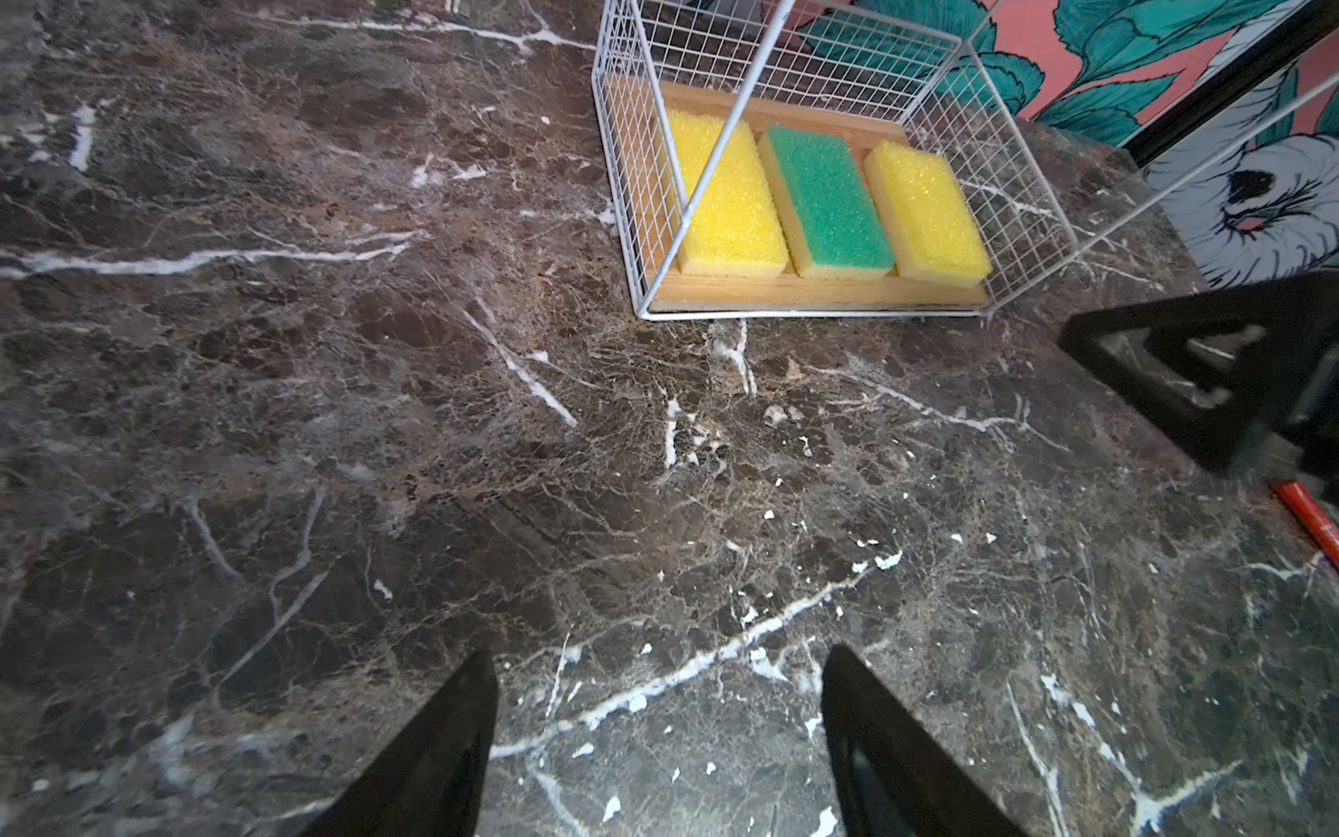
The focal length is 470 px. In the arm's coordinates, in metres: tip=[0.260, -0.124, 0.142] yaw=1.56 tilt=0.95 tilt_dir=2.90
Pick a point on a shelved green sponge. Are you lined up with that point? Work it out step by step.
Shelved green sponge: at (825, 204)
Where the gripper would land, going straight down: (560, 662)
Error right in the image ≈ 0.159 m
Error up in the image ≈ 0.269 m
Image right, in the arm's axes = (cos(yaw), sin(yaw)) = (cos(1.56), sin(1.56)) = (0.011, 1.000)
Image up, in the arm's axes = (-sin(yaw), cos(yaw)) = (-1.000, 0.011)
Move = error right · image right + error up · image up = 0.159 · (0.011, 1.000) + 0.269 · (-1.000, 0.011) = (-0.267, 0.162) m
New position = tip + move = (0.260, -0.124) + (-0.267, 0.162) = (-0.007, 0.038) m
Distance to move = √((-0.267)² + 0.162²) = 0.312 m
Lined up (within 0.02 m)? 0.312 ≥ 0.02, so no
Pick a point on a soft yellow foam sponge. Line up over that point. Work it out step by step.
Soft yellow foam sponge: at (927, 219)
Where the gripper would land, going straight down: (560, 662)
Error right in the image ≈ 0.252 m
Error up in the image ≈ 0.281 m
Image right, in the arm's axes = (cos(yaw), sin(yaw)) = (cos(1.56), sin(1.56)) = (0.011, 1.000)
Image up, in the arm's axes = (-sin(yaw), cos(yaw)) = (-1.000, 0.011)
Move = error right · image right + error up · image up = 0.252 · (0.011, 1.000) + 0.281 · (-1.000, 0.011) = (-0.278, 0.255) m
New position = tip + move = (0.260, -0.124) + (-0.278, 0.255) = (-0.018, 0.131) m
Distance to move = √((-0.278)² + 0.255²) = 0.377 m
Lined up already (within 0.02 m)? 0.377 ≥ 0.02, so no
